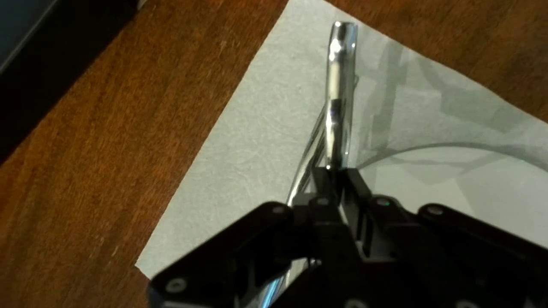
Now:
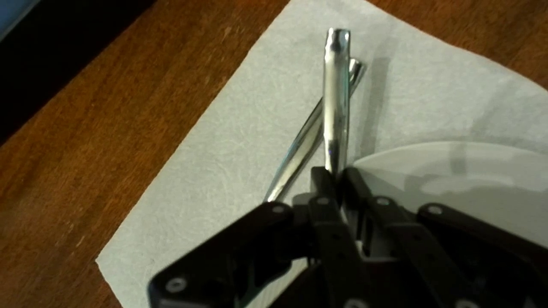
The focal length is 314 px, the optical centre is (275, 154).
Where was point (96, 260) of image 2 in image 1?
[135, 264]
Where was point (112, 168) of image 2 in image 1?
[131, 183]
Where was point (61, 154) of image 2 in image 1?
[70, 175]
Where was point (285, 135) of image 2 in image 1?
[294, 142]
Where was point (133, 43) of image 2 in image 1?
[122, 58]
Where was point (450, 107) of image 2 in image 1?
[428, 110]
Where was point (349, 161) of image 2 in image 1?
[351, 164]
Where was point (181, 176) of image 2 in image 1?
[203, 185]
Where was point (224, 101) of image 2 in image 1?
[233, 114]
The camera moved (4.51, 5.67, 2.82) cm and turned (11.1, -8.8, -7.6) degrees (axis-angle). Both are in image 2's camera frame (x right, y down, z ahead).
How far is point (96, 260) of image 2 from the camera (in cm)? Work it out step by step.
Same point in image 1: (135, 264)
Lens distortion: small
With the camera's turn undone = (135, 264) rotated by (-11.1, 8.8, 7.6) degrees = (163, 311)
Disparity in x = 163 − 96 = 67 px
Pixels from centre = 163 − 275 = -112 px
Depth = (focal length × move right − pixels from centre × move ahead) ÷ disparity = (314 × 4.51 − (-112) × 2.82) ÷ 67 = (1416.14 − (-315.84)) ÷ 67 = 1731.98 ÷ 67 = 25.9 cm
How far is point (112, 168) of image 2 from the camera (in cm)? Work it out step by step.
Same point in image 1: (131, 183)
Lens distortion: small
With the camera's turn undone = (131, 183) rotated by (-11.1, 8.8, 7.6) degrees = (176, 227)
Disparity in x = 176 − 112 = 64 px
Pixels from centre = 176 − 275 = -99 px
Depth = (focal length × move right − pixels from centre × move ahead) ÷ disparity = (314 × 4.51 − (-99) × 2.82) ÷ 64 = (1416.14 − (-279.18)) ÷ 64 = 1695.32 ÷ 64 = 26.5 cm
